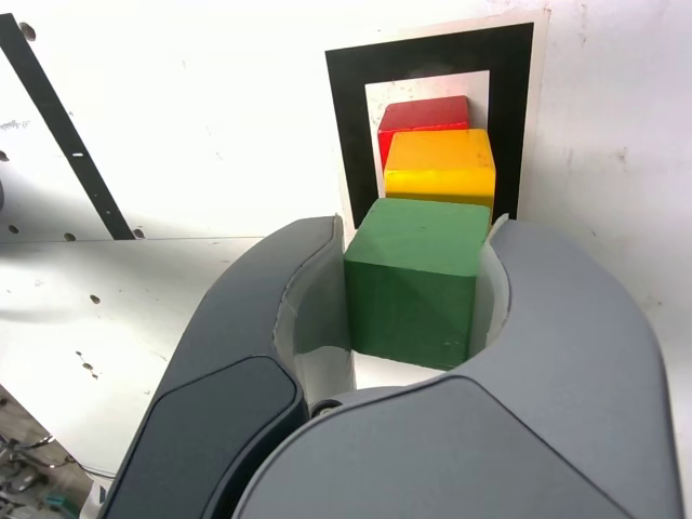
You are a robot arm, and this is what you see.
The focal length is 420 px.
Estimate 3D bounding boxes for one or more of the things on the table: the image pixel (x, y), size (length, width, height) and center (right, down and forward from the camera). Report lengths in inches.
1. yellow cube: [451, 165], [1.5, 0.5, 3.3], [1.6, -2.0, 7.3] in

